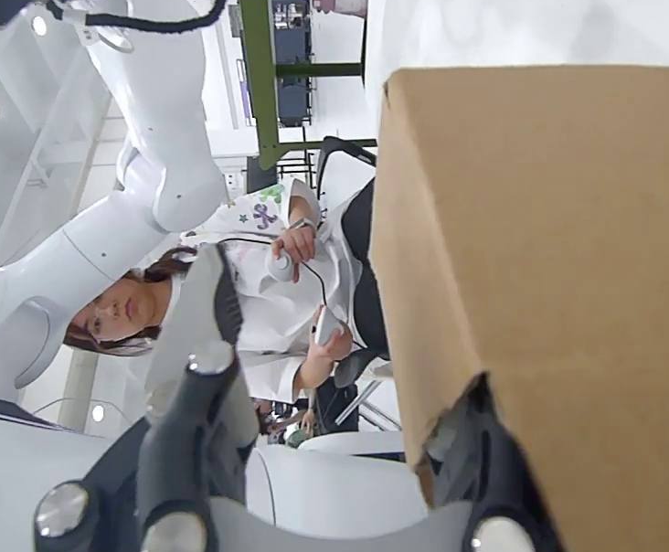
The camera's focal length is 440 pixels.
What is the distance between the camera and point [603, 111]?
That's 9.3 cm.
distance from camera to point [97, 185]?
It's about 559.7 cm away.
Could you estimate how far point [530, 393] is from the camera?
About 6.5 cm.
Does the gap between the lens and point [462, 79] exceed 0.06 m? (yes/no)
yes
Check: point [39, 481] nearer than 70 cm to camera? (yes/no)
yes
